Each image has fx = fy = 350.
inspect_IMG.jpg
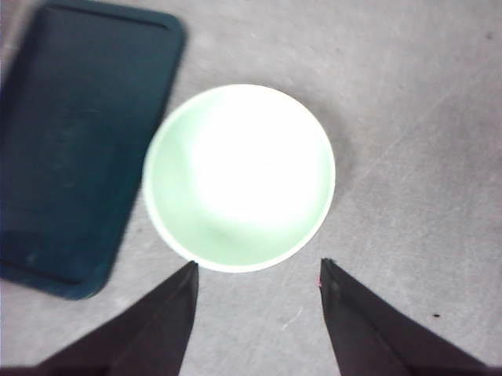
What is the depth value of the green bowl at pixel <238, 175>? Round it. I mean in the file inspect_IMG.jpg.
31 cm.

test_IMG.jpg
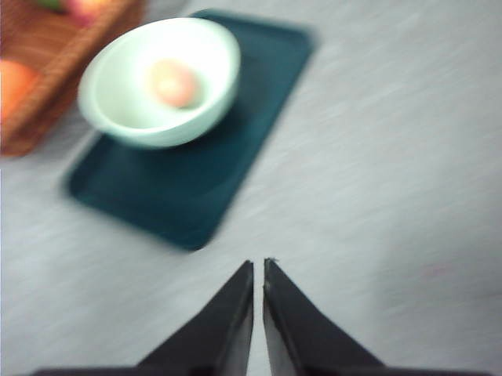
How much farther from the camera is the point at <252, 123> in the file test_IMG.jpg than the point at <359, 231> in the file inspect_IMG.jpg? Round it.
5 cm.

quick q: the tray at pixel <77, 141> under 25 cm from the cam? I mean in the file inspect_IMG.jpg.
No.

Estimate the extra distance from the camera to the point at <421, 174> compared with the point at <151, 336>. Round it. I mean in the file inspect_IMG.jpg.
21 cm.

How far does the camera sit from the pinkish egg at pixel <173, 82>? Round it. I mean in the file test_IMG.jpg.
33 cm.

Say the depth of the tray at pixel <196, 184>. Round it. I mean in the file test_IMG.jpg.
32 cm.

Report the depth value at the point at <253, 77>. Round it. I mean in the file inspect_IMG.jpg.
32 cm.

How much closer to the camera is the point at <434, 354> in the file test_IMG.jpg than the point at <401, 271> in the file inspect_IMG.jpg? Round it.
4 cm.

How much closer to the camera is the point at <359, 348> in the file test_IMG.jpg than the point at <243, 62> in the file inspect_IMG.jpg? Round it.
25 cm.

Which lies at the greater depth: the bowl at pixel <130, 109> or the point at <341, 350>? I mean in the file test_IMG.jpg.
The bowl at pixel <130, 109>.

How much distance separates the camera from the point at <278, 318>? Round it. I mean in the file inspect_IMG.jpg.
28 cm.

